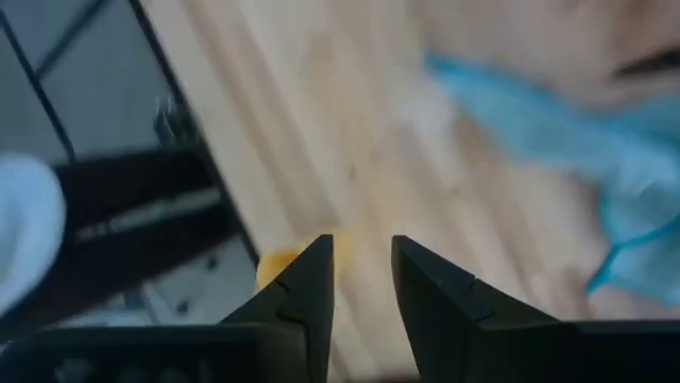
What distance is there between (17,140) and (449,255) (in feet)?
9.119

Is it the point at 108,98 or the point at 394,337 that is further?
the point at 108,98

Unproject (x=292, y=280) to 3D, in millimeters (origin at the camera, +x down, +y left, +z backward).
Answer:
(19, 10, -73)

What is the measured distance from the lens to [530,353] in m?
0.046

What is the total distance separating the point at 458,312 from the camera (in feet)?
0.212

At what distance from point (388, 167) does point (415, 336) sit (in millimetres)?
317

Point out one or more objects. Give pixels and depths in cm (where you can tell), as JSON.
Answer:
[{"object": "yellow-orange cup", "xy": [278, 262]}, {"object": "light blue cloth", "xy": [553, 139], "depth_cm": 30.4}]

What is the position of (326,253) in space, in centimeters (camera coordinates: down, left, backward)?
(1.6, 0.3, -8.9)

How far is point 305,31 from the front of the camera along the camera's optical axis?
400 mm

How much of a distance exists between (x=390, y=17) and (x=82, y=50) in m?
2.025

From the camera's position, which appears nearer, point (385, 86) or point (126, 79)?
point (385, 86)

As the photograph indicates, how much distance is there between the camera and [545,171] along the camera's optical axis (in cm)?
33.1

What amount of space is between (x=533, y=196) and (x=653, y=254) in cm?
10.9

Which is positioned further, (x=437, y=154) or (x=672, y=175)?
(x=437, y=154)

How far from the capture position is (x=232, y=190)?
493mm

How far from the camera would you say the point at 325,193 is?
43.6cm

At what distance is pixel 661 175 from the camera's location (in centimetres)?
27.0

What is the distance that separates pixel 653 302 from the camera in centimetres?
32.1
